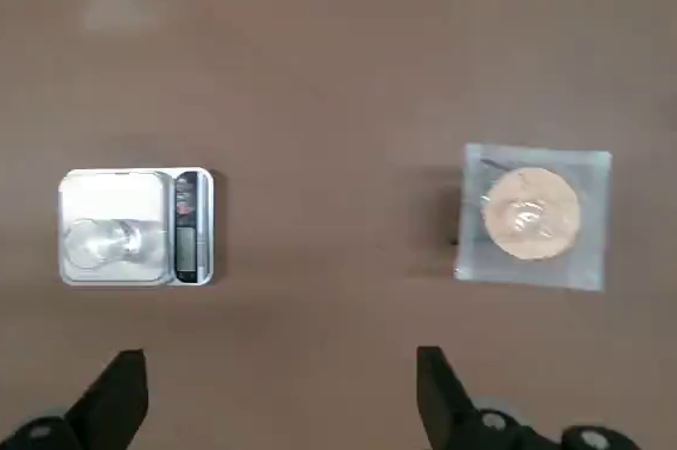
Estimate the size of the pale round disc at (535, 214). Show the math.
Real size: about 8.4 cm
Edges: (484, 214), (580, 214)
Size in the image = 580 - 484 = 96 px
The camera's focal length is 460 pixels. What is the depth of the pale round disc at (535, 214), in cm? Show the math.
Distance = focal length * real size / size in the image = 460 * 8.4 / 96 = 40.2 cm
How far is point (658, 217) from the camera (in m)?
0.510
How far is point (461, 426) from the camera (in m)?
0.097
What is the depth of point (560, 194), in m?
0.409
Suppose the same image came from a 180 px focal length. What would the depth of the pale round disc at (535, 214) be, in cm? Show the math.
Distance = focal length * real size / size in the image = 180 * 8.4 / 96 = 15.8 cm
